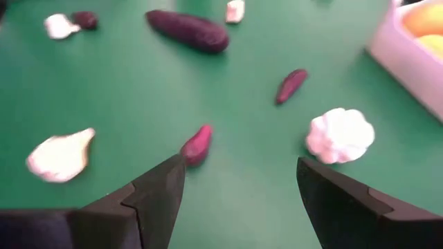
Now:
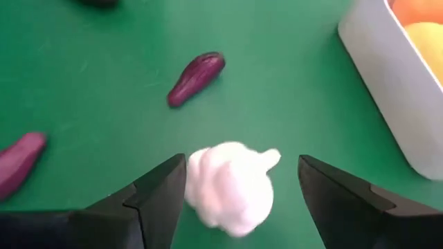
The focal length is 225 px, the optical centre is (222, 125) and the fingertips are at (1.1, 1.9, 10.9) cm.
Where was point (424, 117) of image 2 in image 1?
out of view
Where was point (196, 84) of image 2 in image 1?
[292, 89]
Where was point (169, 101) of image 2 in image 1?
[278, 101]
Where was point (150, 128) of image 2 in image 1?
[269, 119]
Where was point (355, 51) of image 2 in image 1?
[389, 61]
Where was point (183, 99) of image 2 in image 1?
[285, 100]
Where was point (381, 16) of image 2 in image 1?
[400, 34]
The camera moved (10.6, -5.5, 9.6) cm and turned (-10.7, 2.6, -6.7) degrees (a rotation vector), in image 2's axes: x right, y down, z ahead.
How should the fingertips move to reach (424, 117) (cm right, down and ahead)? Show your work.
Same point in image 1: out of view, so can't triangulate
Depth by eye ≈ 16.6 cm
Right of the camera ≈ 15.1 cm
Down from the camera ≈ -0.6 cm
Offset = (right, down, depth) - fingertips = (15.1, -0.6, 16.6) - (1.1, 1.9, 10.9) = (14.0, -2.5, 5.7) cm
Between the fingers? no
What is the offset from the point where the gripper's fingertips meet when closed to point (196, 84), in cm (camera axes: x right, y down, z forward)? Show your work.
Same point in image 1: (292, 89)
Lens distortion: small
Without the rotation = (292, 89) rotated by (10.7, -2.6, 6.7) degrees = (290, 53)
Parallax in x = 290 - 196 = 94 px
Pixels from centre = 290 - 222 = 68 px
Depth = (focal length × move right - pixels from centre × move ahead) / parallax = (225 × 10.6 - 68 × 9.6) / 94 = (2385 - 652.8) / 94 = 1732.2 / 94 = 18.4 cm
Right of the camera = (x - centre x) × depth / focal length = (196 - 222) × 18.4 / 225 = -2.1 cm
Down from the camera = (y - centre y) × depth / focal length = (84 - 125) × 18.4 / 225 = -3.4 cm
Offset = (right, down, depth) - fingertips = (-2.1, -3.4, 18.4) - (1.1, 1.9, 10.9) = (-3.2, -5.3, 7.5) cm
Between the fingers? no
